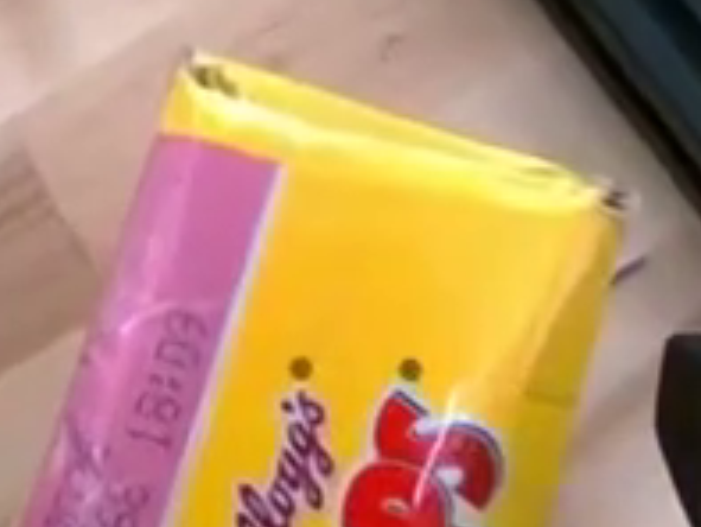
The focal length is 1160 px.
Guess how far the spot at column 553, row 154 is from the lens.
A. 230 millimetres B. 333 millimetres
A.
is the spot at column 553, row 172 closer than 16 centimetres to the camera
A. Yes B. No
A.
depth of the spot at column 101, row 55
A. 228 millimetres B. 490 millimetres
A.
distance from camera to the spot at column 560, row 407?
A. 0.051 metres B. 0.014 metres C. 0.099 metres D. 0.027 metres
C.
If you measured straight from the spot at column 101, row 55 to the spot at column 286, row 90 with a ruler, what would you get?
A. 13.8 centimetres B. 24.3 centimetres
A.
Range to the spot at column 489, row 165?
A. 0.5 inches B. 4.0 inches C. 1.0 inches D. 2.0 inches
B.
